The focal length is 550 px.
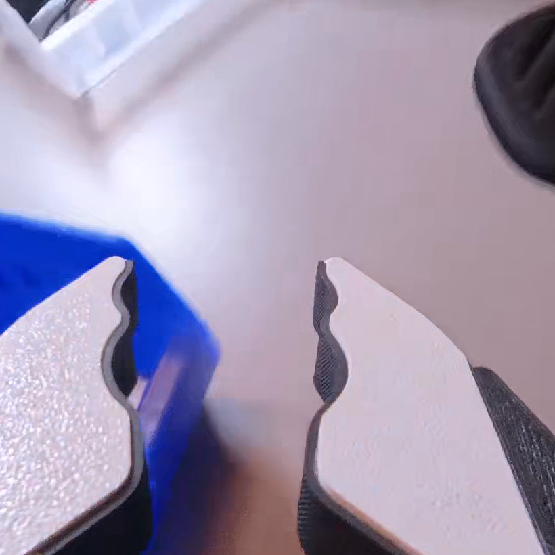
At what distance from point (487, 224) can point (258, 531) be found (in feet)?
0.593

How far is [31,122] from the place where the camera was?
1.298ft

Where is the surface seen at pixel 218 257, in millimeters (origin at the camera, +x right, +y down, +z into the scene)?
(-35, -10, 299)

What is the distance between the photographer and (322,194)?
309mm

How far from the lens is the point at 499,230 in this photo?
277mm

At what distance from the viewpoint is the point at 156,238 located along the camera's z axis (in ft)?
1.031

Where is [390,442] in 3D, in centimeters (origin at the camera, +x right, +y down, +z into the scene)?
(1.6, 2.4, 8.0)

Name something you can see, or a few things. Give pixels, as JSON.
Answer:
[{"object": "clear bin", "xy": [141, 25]}]

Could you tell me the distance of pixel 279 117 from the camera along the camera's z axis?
34.8 centimetres

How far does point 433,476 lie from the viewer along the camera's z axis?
7.5cm

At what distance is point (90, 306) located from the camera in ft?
0.339

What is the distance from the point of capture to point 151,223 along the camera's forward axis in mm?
321
